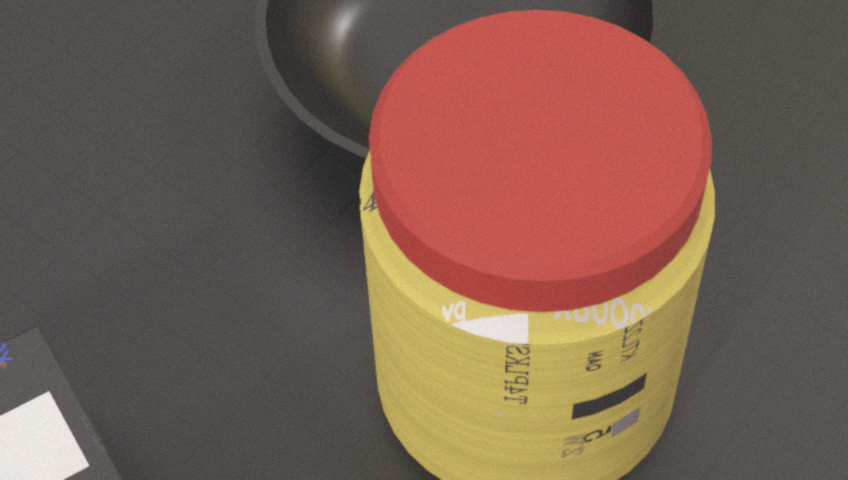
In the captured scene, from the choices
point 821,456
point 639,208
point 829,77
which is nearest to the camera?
point 639,208

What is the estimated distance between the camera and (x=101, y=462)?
336mm

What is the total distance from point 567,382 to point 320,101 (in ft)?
0.45

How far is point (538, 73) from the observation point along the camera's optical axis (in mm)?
315

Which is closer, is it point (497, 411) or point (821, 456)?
point (497, 411)

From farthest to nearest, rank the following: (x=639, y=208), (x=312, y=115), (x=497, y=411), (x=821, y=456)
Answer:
(x=312, y=115) > (x=821, y=456) > (x=497, y=411) > (x=639, y=208)

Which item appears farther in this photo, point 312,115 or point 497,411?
point 312,115

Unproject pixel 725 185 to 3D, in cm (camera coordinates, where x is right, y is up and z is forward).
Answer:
(8.0, 1.4, 41.9)

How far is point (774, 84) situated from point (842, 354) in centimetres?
8.6

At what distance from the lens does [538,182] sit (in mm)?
300

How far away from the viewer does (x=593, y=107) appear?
310mm

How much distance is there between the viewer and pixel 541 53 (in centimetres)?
31.8

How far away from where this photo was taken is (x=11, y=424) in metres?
0.34

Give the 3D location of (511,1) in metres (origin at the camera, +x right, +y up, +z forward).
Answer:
(0.025, 0.068, 0.453)

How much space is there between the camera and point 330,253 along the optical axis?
410mm

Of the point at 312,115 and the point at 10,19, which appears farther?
the point at 10,19

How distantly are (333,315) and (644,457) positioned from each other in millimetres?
85

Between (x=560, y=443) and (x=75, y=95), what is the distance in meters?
0.18

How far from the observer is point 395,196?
299mm

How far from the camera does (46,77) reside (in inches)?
17.56

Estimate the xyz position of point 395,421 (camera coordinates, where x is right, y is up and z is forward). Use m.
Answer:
(-0.007, -0.042, 0.367)

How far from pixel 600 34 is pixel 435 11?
0.14 m
